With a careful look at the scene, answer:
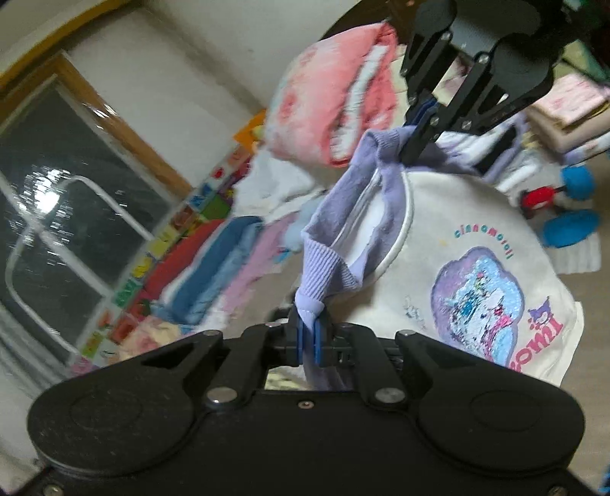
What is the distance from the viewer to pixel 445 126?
0.551 feet

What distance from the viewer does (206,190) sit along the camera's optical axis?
59.45 inches

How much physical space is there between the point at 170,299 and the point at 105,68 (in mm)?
1513

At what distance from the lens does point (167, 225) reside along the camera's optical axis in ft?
4.520

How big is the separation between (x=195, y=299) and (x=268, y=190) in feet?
1.962

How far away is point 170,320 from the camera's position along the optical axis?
1027mm

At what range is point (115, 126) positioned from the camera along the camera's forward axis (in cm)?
125.6

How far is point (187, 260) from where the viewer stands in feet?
4.098

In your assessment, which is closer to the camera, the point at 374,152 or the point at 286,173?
the point at 374,152

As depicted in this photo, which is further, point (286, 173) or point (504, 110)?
point (286, 173)

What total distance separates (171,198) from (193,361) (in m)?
1.632

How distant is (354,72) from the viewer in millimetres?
795

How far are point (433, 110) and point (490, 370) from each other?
0.582 feet

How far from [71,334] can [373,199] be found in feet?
5.294

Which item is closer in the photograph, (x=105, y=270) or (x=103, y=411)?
(x=103, y=411)

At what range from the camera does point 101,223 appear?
47.67 inches

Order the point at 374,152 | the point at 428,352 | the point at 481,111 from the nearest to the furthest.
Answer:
the point at 428,352
the point at 481,111
the point at 374,152

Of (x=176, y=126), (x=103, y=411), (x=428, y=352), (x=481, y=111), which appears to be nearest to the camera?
(x=103, y=411)

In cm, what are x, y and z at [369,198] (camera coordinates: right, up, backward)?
(4.6, 3.4, -20.2)

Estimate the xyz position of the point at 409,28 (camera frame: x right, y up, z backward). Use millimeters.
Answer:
(398, 838, -807)

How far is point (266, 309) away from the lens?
886 millimetres

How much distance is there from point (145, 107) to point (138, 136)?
203 millimetres

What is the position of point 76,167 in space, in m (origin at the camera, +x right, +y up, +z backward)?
(-1.288, 0.435, -1.151)
